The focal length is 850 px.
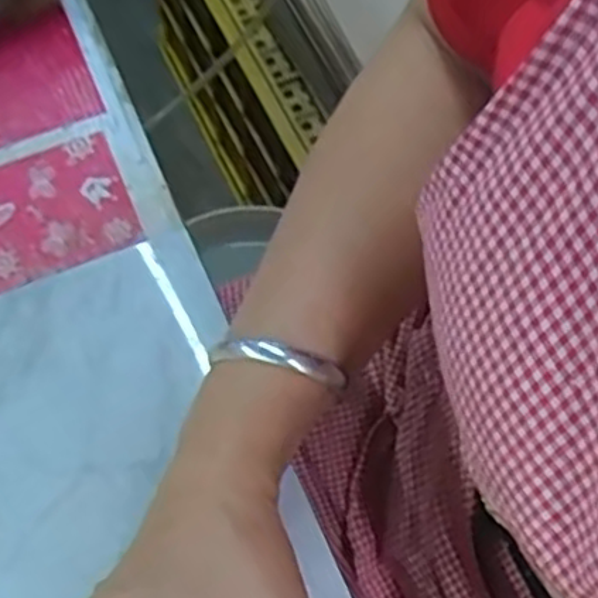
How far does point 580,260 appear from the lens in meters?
0.210

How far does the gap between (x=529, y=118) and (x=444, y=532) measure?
0.787 feet

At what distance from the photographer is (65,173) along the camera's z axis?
0.456 meters

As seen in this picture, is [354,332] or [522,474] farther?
[354,332]

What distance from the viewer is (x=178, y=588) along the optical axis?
280 mm

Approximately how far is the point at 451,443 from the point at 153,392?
0.474 ft

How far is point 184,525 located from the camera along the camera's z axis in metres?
0.297

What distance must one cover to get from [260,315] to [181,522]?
88 mm

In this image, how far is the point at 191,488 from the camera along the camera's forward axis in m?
0.307

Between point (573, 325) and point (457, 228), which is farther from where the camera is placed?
point (457, 228)

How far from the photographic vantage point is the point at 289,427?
0.324m

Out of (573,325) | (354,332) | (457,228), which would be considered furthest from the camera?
(354,332)

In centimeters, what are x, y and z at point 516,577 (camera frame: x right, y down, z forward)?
(9.6, 12.3, 36.7)

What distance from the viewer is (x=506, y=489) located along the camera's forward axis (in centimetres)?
23.6

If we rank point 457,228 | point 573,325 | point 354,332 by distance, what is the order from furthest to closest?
point 354,332 > point 457,228 > point 573,325

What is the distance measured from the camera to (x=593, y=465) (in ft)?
0.692

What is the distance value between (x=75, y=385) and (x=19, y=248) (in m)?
0.086

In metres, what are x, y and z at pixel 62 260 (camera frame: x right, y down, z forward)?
(-0.120, -0.018, 0.436)

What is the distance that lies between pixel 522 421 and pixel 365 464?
9.71 inches

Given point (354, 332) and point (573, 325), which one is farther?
point (354, 332)

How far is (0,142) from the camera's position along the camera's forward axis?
464 mm

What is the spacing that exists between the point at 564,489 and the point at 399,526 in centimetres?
22.6

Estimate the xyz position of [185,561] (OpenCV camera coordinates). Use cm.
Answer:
(-3.9, 9.1, 28.6)
